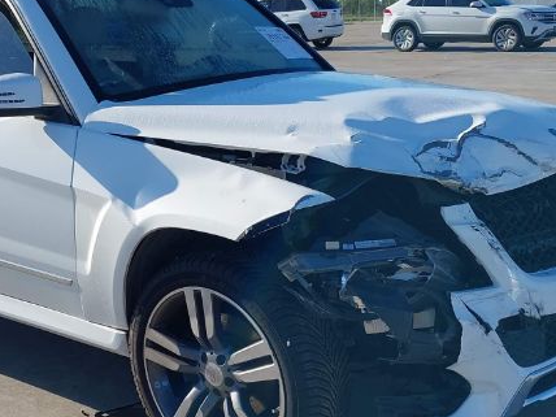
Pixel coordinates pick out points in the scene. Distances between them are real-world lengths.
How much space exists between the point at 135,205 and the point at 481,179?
4.03 ft

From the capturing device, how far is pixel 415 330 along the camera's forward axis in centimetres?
316

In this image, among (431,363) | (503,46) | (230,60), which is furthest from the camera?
(503,46)

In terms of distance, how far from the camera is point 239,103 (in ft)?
12.3

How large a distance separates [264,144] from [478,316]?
0.90 m

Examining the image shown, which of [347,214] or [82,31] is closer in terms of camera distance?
[347,214]

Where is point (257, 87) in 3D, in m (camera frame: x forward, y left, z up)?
(4.18, 0.09, 0.51)

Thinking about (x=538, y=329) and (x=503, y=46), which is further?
(x=503, y=46)

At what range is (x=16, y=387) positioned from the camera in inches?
178

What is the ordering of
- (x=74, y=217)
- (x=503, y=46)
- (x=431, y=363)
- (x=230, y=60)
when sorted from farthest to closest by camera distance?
(x=503, y=46) → (x=230, y=60) → (x=74, y=217) → (x=431, y=363)

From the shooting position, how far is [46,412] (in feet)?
14.0

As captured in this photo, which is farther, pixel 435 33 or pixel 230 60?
pixel 435 33

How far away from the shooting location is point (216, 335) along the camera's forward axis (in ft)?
11.6

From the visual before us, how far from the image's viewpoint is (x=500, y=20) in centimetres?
2681

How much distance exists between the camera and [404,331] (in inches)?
124

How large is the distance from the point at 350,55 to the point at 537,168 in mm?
25436

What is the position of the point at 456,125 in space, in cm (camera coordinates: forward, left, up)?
(353, -63, 29)

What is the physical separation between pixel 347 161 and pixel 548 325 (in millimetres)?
866

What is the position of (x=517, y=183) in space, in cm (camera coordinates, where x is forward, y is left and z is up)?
(339, -80, 8)

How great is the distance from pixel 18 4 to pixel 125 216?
1.16m

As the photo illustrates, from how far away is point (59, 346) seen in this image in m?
5.03

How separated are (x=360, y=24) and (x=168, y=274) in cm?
6377

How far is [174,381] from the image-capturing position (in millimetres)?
3783
